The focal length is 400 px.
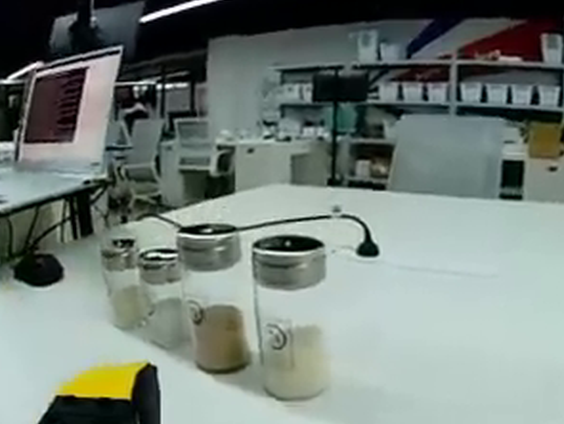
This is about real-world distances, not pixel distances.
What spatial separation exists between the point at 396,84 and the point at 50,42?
4.399 m

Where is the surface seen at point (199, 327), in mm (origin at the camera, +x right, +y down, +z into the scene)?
(-74, 98, 333)

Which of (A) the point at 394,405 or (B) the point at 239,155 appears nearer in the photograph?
(A) the point at 394,405

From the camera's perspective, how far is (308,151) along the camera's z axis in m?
4.231

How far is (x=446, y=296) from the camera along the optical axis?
0.464m

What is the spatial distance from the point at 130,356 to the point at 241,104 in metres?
5.655

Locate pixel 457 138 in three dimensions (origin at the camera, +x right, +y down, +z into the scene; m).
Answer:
(0.686, -0.292, 1.463)

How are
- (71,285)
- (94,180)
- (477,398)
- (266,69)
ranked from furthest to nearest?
(266,69) > (94,180) > (71,285) > (477,398)

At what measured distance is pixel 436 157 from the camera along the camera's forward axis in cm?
152.3

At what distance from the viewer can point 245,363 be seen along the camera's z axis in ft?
1.143

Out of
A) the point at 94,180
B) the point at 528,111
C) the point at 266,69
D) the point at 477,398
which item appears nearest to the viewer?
the point at 477,398

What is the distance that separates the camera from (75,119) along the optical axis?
0.735m

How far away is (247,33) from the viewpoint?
220.80 inches

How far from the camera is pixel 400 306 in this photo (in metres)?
0.449

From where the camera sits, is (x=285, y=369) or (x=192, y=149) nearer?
(x=285, y=369)

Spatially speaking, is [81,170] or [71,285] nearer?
[71,285]

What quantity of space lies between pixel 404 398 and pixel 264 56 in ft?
19.125

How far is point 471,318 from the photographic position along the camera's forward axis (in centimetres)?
40.0

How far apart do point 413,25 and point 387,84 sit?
0.938 meters

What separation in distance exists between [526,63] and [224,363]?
5.046 m

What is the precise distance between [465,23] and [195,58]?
3.895 meters

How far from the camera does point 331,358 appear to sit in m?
0.357

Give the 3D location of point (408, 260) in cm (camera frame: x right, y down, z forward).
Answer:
(19.1, 7.6, 59.5)
